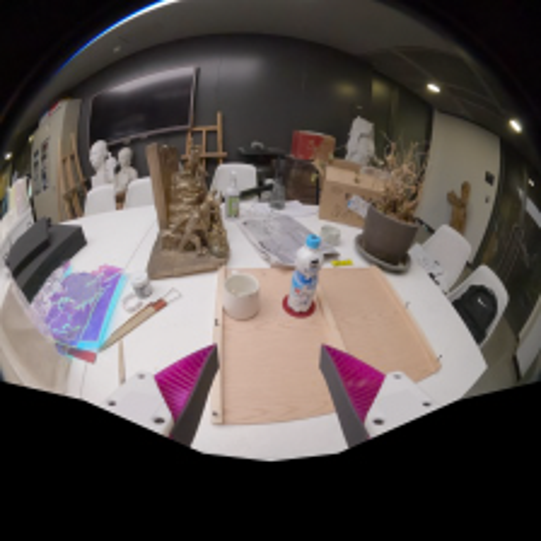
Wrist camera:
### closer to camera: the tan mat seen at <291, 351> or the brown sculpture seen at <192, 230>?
The tan mat

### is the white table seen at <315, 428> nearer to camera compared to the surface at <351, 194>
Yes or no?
Yes

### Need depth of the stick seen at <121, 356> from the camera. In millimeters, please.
363 millimeters

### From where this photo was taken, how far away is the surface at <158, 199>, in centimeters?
57.3 centimeters

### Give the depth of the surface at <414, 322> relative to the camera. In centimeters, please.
50.1 centimeters

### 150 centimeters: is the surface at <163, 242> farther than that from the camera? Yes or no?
No

